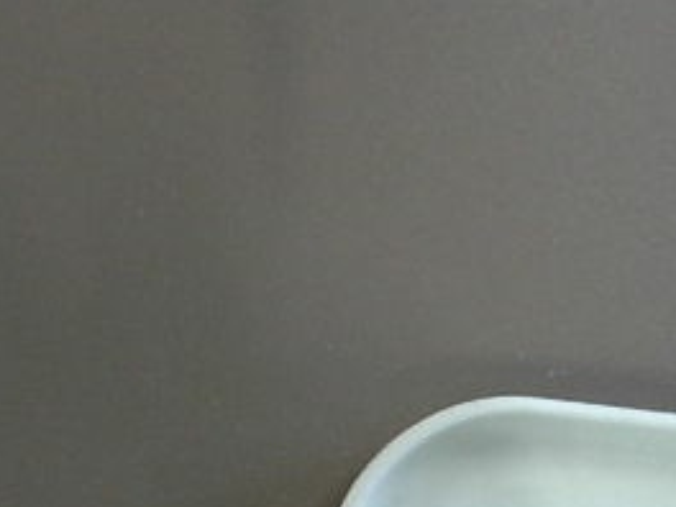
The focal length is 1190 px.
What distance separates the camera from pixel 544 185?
0.760 ft

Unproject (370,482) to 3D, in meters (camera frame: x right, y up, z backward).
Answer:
(0.006, -0.041, -0.213)

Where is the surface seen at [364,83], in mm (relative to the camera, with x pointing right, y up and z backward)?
(5, 32, -230)

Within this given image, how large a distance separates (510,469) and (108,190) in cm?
9.2

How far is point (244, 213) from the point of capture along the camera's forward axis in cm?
22.5

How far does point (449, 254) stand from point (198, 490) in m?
0.07

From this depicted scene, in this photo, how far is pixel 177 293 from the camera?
223 millimetres

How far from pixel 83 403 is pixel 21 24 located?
0.07 metres

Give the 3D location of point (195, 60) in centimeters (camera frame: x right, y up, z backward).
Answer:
(-2.7, 3.6, -22.7)

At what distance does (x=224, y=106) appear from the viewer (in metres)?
0.23

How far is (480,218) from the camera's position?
230mm

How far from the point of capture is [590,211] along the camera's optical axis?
9.14 inches

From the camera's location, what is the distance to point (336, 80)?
0.23 m

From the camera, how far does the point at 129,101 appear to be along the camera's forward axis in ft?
0.74

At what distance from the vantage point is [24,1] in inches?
8.84

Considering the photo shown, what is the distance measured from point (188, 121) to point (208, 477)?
67 mm

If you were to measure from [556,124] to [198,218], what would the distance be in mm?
72

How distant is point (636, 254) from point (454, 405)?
0.152 ft
